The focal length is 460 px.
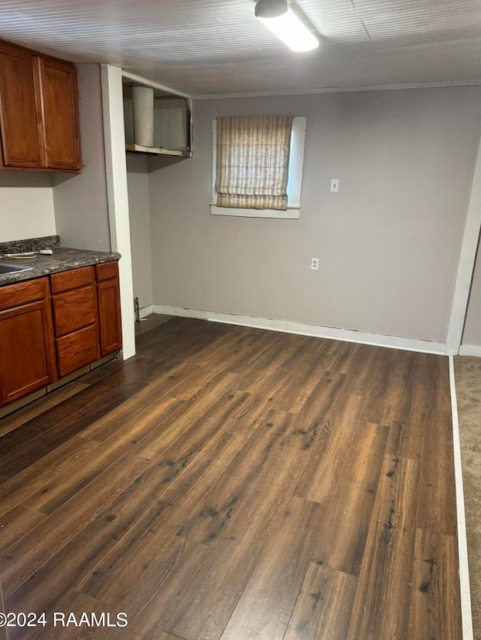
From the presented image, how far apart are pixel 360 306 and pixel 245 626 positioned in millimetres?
3147

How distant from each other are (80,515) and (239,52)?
8.99ft

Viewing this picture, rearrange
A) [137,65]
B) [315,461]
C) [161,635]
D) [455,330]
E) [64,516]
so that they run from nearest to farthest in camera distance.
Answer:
1. [161,635]
2. [64,516]
3. [315,461]
4. [137,65]
5. [455,330]

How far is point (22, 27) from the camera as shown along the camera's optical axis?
2.43m

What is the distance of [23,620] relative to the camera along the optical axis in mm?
1551

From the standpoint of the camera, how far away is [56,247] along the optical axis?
3.69 metres

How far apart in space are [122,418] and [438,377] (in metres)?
2.39

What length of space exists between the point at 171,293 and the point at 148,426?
2456mm

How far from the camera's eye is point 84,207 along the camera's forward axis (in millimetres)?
3554

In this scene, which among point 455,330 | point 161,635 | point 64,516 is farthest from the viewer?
point 455,330

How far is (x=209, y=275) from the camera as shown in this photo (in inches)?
189

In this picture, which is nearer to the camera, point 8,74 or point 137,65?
point 8,74

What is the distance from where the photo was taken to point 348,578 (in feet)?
5.71

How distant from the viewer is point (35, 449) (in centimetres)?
250

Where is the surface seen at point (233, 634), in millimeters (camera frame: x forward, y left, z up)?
(1514, 24, -1047)

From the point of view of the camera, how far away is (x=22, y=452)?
247 centimetres

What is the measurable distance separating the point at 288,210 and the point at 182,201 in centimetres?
113

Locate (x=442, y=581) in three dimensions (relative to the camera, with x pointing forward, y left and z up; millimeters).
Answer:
(1727, -763, -990)

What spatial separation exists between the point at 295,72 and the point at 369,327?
2.25 m

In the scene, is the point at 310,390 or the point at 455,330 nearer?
the point at 310,390

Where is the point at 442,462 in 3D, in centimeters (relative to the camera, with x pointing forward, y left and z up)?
(248, -110, -77)

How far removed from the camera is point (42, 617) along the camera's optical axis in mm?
1564

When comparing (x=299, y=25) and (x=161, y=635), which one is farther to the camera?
(x=299, y=25)
